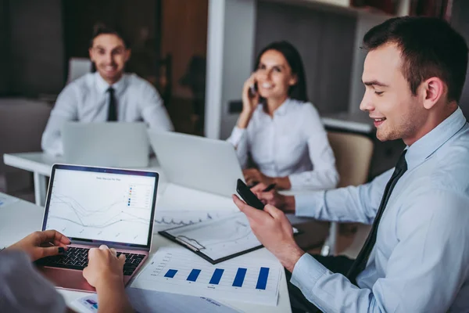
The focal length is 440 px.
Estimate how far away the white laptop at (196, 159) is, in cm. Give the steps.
Opposite edges: (153, 150), (242, 172)
Actual size ≈ 34.7 cm
Apparent size = sqrt((242 - 153)^2 + (172 - 150)^2) = 92 px
Depth = focal length * actual size / apparent size = 440 * 34.7 / 92 = 166.0 cm
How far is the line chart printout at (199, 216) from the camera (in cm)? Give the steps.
Opposite edges: (153, 230), (237, 211)
Actual size ≈ 28.5 cm
Apparent size = sqrt((237 - 153)^2 + (230 - 211)^2) = 86 px
Depth = focal length * actual size / apparent size = 440 * 28.5 / 86 = 145.8 cm
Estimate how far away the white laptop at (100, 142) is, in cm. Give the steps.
Opposite edges: (62, 144), (149, 145)
Actual size ≈ 37.5 cm
Apparent size = sqrt((149 - 62)^2 + (145 - 144)^2) = 87 px
Depth = focal length * actual size / apparent size = 440 * 37.5 / 87 = 189.7 cm
